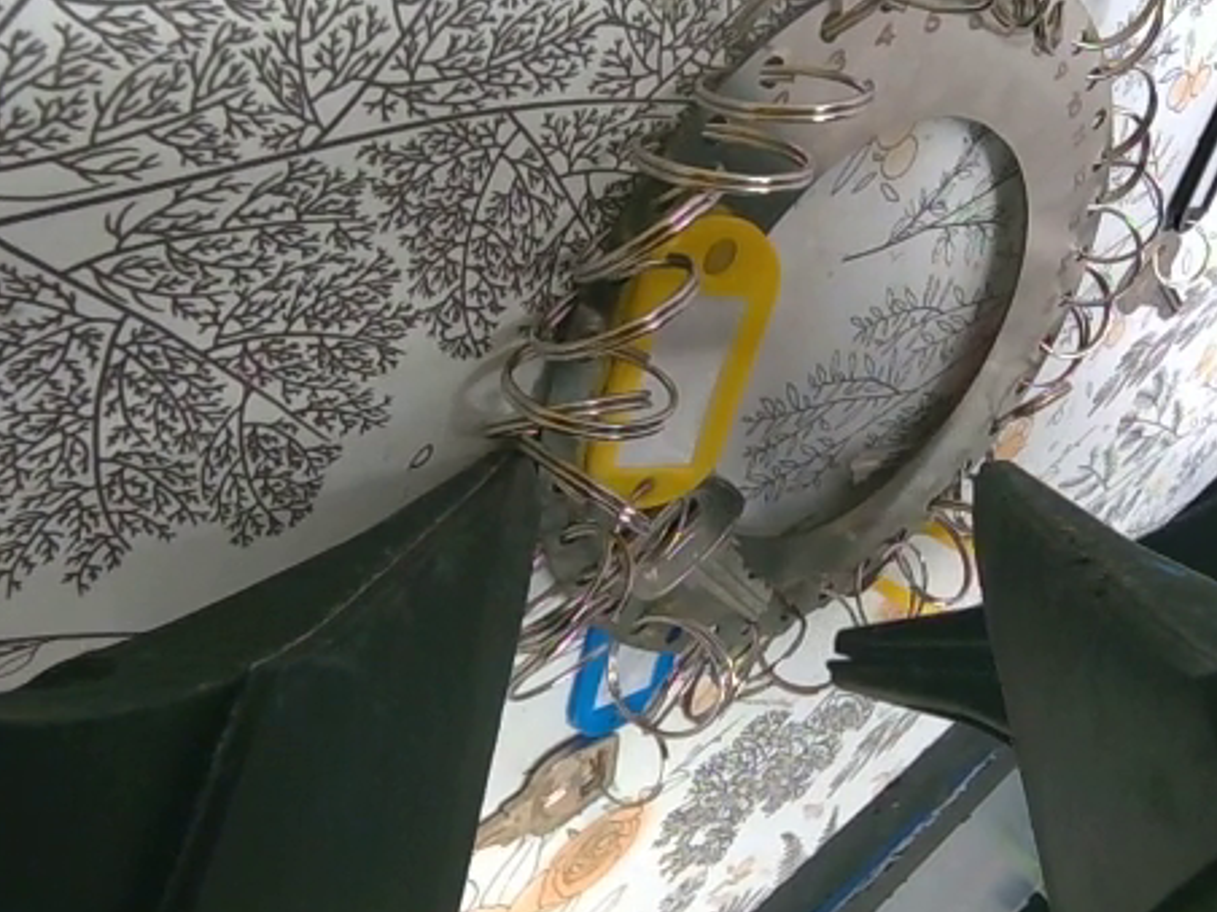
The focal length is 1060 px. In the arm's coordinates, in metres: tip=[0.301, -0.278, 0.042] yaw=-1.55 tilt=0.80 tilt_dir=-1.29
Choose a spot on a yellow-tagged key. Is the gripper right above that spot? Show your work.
Yellow-tagged key: at (652, 472)
Where the gripper would land: (677, 422)
Gap right in the picture ~ -0.005 m
Gap up in the picture ~ -0.008 m
Picture right, in the arm's axes = (cos(yaw), sin(yaw)) = (cos(-1.55), sin(-1.55)) = (0.021, -1.000)
Picture up, in the arm's axes = (-sin(yaw), cos(yaw)) = (1.000, 0.021)
Move = gap right * picture right + gap up * picture up = -0.005 * (0.021, -1.000) + (-0.008) * (1.000, 0.021) = (-0.008, 0.005) m
Target = tip + move = (0.301, -0.278) + (-0.008, 0.005) = (0.293, -0.273) m
Distance to move = sqrt((-0.008)**2 + 0.005**2) = 0.009 m
Lined up (within 0.02 m)? 0.009 < 0.02, so yes
